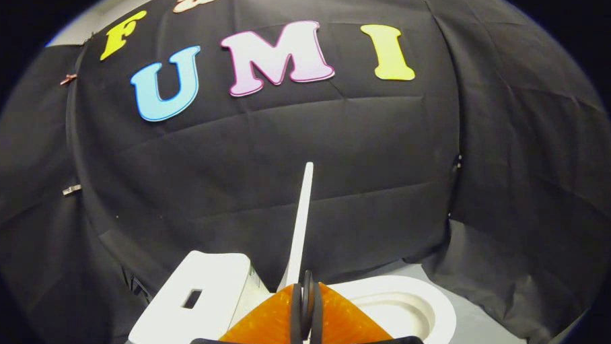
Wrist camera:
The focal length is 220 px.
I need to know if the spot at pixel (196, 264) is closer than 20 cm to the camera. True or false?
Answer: False
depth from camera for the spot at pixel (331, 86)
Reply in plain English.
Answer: About 68.2 cm from the camera.
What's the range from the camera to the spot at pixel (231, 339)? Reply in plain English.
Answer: Close to 6.3 cm.
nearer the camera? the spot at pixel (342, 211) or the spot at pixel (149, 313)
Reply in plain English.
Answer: The spot at pixel (149, 313) is closer to the camera.
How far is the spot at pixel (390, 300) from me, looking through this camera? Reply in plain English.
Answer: It's 39.6 cm away.
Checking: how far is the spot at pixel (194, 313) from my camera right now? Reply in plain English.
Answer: Depth: 25.8 cm.
